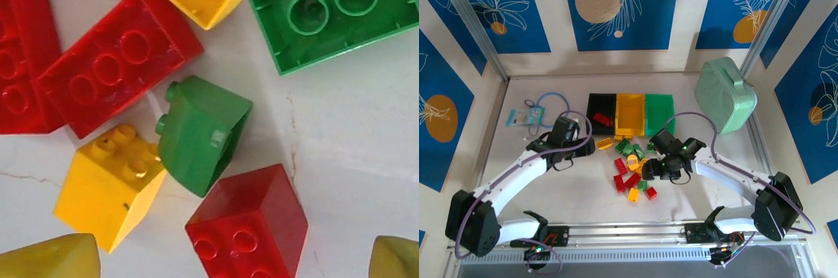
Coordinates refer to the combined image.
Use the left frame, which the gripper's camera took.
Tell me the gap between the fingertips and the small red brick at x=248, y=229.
2.0 inches
